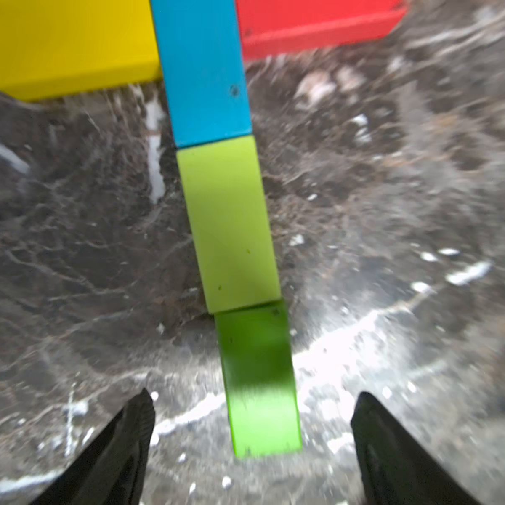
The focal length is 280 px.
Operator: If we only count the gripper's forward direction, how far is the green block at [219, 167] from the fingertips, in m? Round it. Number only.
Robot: 0.04
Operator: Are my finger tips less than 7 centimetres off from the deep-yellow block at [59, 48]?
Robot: No.
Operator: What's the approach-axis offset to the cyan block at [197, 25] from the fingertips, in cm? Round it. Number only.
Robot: 6
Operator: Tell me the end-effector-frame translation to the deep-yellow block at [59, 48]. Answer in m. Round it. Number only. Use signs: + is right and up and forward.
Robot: -0.07, 0.10, 0.06
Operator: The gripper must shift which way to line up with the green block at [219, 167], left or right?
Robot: left
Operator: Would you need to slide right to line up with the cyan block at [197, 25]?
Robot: No.
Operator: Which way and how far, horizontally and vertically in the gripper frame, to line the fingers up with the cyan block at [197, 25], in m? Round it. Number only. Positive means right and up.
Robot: -0.02, 0.11
